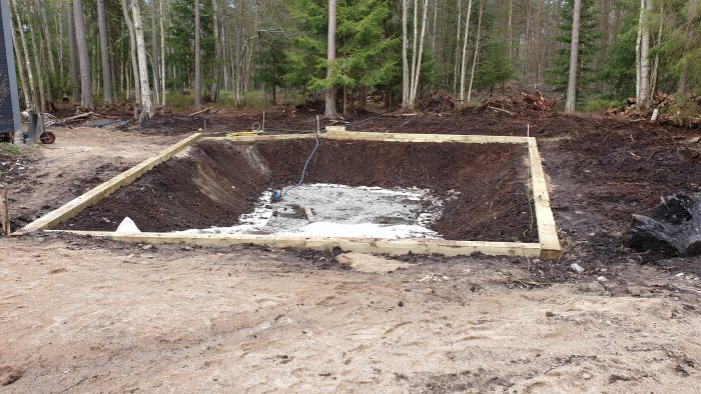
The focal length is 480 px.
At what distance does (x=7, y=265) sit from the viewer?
4539 millimetres

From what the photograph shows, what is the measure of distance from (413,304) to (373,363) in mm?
1053

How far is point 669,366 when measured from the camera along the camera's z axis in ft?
9.38

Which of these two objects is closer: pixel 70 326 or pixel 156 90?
pixel 70 326

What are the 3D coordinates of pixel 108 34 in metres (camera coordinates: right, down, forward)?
(-12.42, -8.36, 24.53)

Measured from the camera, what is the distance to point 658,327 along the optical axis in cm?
339

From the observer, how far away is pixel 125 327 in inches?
134

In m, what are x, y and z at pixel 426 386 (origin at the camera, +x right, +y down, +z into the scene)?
(0.43, 1.09, 2.73)

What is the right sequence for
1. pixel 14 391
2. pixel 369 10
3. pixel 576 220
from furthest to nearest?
pixel 369 10 → pixel 576 220 → pixel 14 391

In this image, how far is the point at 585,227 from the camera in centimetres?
607

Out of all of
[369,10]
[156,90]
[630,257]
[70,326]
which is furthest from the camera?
[156,90]

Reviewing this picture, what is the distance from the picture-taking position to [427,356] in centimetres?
308

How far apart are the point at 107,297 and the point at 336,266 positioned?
2.15 metres

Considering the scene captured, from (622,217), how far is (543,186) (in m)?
1.57

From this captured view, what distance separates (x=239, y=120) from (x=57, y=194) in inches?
421

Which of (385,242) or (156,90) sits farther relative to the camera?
(156,90)

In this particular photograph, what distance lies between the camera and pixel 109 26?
80.0ft

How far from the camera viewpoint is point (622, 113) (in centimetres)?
1719

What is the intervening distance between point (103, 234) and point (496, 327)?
4.59 m

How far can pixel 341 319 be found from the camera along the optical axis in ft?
12.1

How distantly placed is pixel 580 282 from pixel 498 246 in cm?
100

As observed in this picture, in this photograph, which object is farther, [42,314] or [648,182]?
[648,182]

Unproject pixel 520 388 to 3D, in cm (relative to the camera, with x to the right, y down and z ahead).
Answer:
(95, 108, 268)
